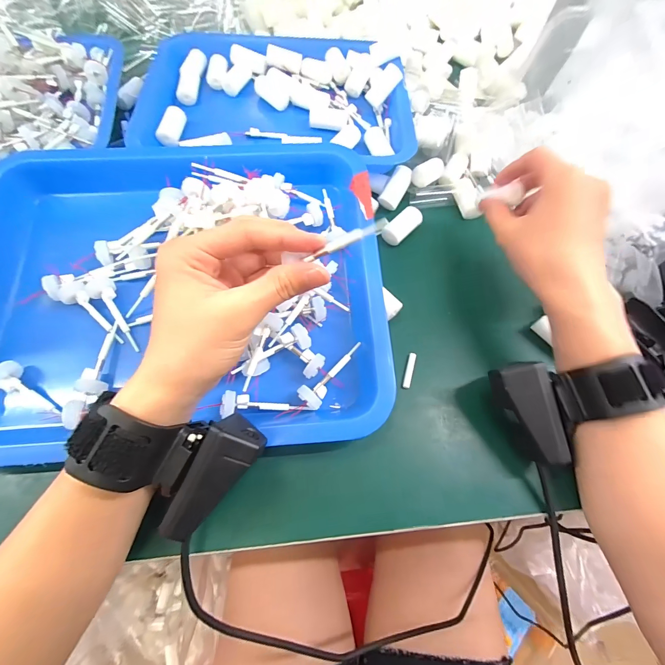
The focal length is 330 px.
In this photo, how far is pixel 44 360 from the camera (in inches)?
10.78

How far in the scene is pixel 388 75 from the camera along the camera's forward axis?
0.361m

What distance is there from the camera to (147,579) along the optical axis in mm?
629

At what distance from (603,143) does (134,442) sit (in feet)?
1.471

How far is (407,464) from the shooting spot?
24.4 centimetres

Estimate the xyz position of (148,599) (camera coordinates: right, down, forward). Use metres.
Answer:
(-0.345, 0.500, 0.615)

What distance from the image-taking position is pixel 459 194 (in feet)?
1.156

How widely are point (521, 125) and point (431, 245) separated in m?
0.177

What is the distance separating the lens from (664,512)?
195 mm

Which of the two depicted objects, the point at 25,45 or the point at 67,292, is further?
the point at 25,45

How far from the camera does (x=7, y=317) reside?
0.270m

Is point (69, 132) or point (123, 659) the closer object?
point (69, 132)

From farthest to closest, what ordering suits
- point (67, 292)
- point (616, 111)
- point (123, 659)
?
point (123, 659) → point (616, 111) → point (67, 292)

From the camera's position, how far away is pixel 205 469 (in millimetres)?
181

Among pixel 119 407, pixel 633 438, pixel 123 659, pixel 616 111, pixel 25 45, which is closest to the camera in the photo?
pixel 119 407

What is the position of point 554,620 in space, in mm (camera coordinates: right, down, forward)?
(495, 642, 732)

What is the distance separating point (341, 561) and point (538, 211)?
0.590m

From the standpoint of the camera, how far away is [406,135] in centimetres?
34.2

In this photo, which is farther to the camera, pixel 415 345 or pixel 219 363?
pixel 415 345

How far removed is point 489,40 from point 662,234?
16.00 inches

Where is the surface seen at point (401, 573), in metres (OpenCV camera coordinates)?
(0.078, 0.270, 0.368)

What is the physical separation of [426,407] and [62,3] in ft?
2.353

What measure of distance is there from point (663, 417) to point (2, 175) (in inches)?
20.72
